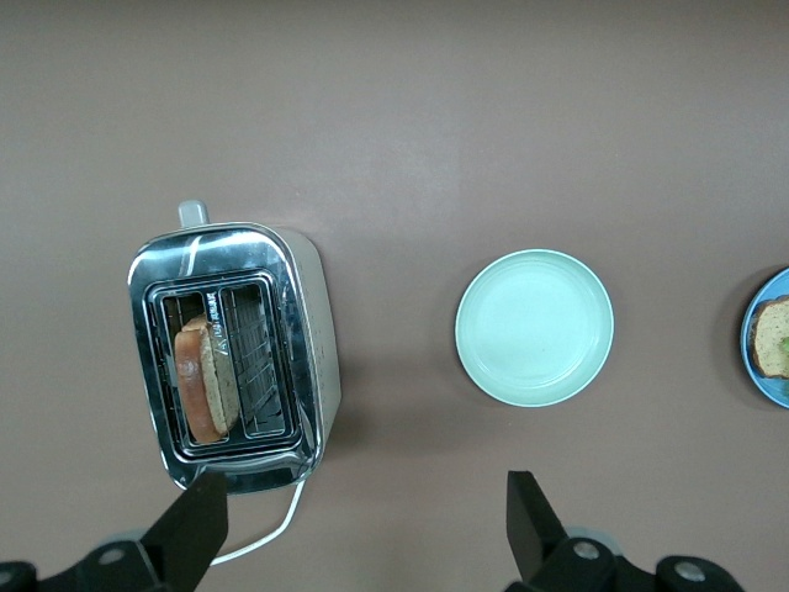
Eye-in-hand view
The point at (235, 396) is 0.18 m above the table.
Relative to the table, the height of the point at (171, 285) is 0.18 m.
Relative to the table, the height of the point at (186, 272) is 0.18 m.
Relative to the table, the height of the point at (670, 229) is 0.00 m.
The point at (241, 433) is 0.18 m above the table.
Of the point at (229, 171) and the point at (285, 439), the point at (285, 439) is higher.
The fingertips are 0.44 m off the table.
